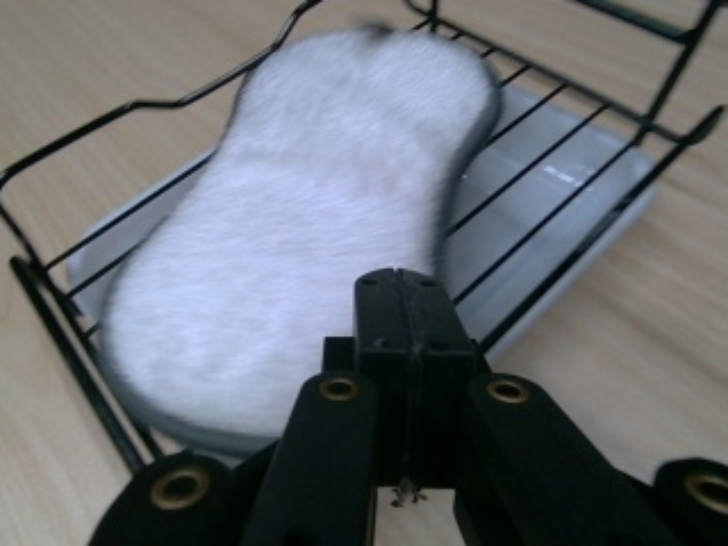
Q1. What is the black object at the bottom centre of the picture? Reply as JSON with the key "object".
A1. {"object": "robot gripper"}

Q2. Range to the spot at pixel <401, 169> in centimetres? A rough figure will do. Digits only.
A2. 15

Q3. Between the spot at pixel <610, 133> and the spot at pixel <73, 292>, what's closest to the camera?
A3. spot at pixel <73, 292>

Q4. Estimate how far from the lens the white peanut-shaped sponge near <319, 228> is. Measure in centimetres. A rough figure will do. Digits only.
A4. 14

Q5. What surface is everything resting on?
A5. A light wood-grain surface

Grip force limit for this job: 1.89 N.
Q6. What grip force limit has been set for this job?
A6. The grip force limit is 1.89 N.

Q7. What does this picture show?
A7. A black robot gripper is in front of a white, peanut-shaped sponge with a dark grey edge, which rests on a black wire rack over a pale tray.

